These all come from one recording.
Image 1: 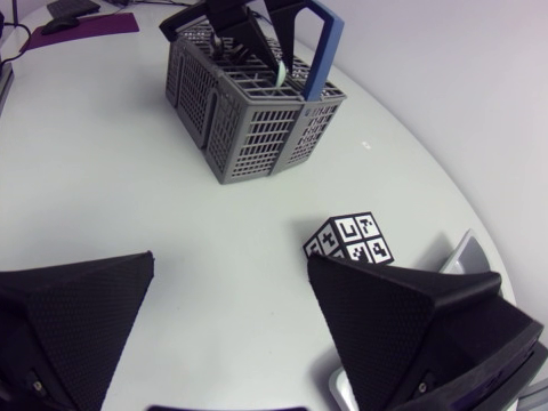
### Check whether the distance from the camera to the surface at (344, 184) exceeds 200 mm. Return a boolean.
true

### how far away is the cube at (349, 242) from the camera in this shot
The cube at (349, 242) sits about 233 mm away.

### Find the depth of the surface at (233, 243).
Its depth is about 258 mm.

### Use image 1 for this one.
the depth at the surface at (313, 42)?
Around 779 mm.

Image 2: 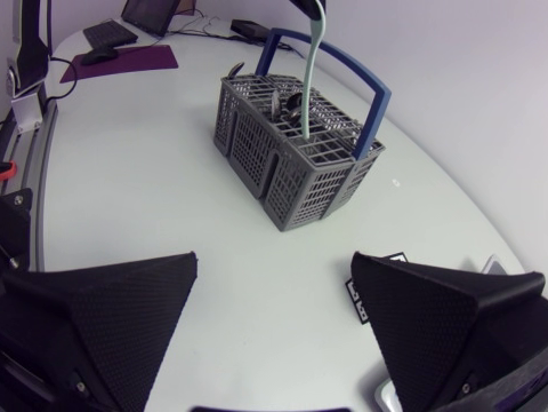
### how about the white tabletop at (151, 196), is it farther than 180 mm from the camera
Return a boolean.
true

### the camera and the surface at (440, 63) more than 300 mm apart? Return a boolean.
true

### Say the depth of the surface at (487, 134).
Around 496 mm.

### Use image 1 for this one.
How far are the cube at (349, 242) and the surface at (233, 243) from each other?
I'd say 114 mm.

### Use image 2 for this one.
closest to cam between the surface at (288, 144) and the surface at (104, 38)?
Pretty sure it's the surface at (288, 144).

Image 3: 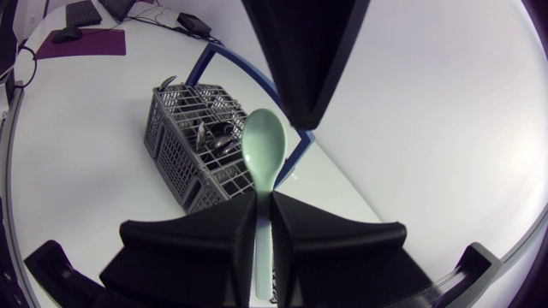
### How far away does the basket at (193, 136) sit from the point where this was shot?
Depth: 234 mm.

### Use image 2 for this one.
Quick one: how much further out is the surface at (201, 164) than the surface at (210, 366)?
It's 177 mm deeper.

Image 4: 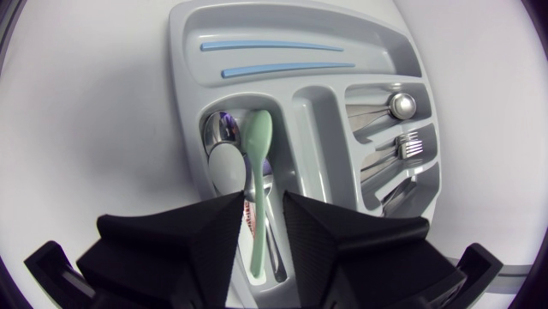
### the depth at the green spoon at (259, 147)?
Looks like 135 mm.

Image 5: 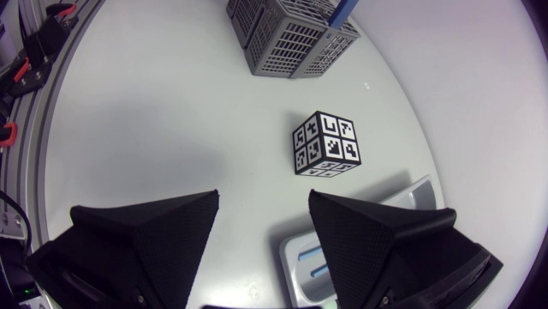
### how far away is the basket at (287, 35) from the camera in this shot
I'd estimate 219 mm.

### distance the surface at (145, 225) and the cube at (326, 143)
Close to 187 mm.

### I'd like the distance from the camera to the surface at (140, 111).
Somewhere near 196 mm.

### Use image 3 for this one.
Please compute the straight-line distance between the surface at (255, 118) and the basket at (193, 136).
156 mm

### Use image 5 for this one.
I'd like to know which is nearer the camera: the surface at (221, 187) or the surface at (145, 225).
Going with the surface at (145, 225).

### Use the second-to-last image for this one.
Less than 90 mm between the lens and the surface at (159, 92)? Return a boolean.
false

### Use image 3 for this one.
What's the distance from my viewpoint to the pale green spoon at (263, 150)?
I'd say 103 mm.

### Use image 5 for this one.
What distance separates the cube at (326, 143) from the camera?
I'd say 203 mm.

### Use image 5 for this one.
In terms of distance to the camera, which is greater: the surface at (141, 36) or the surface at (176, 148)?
I'd go with the surface at (141, 36).

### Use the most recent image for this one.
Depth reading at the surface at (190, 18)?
The depth is 289 mm.

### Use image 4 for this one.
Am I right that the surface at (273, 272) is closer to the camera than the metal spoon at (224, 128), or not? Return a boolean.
false

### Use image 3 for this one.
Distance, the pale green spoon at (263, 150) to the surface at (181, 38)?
approx 914 mm

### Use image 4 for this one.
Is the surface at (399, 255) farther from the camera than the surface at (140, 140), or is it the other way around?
The surface at (140, 140), it's more distant.

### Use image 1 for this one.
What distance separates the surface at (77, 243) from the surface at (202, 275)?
I'd say 127 mm.

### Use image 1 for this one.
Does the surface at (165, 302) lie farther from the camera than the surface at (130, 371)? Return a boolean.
true

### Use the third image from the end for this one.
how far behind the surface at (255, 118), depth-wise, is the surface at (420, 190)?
Just about 430 mm.

